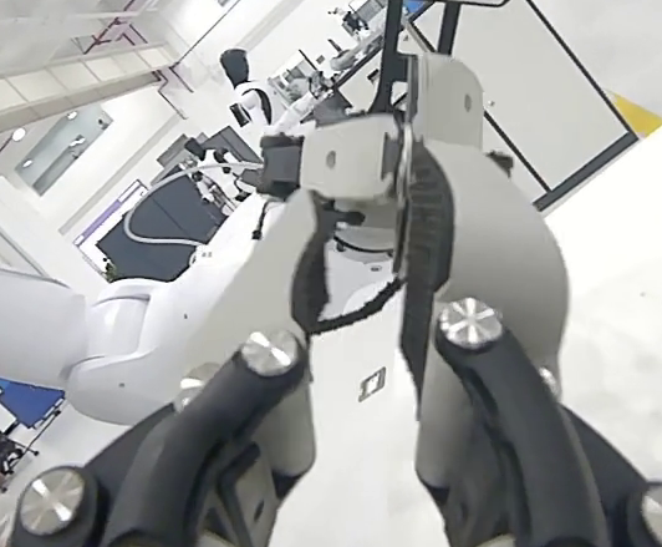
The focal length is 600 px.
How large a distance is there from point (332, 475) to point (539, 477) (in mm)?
532

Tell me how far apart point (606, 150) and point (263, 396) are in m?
2.492

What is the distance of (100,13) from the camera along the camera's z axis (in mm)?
5774

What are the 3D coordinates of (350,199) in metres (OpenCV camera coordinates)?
(0.006, -0.020, 0.158)

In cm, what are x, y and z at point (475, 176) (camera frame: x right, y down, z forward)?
(2.7, -1.8, 10.9)

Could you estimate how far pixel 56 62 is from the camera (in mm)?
5768

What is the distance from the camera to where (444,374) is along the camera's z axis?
8.9 cm

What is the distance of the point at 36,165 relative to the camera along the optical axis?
574.7cm

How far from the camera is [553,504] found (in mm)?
68

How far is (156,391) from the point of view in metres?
0.456

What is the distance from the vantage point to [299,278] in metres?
0.109

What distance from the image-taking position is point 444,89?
0.532 ft

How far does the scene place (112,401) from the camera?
1.560 ft

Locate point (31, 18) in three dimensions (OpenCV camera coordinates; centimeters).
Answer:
(-282.7, -239.7, 529.0)
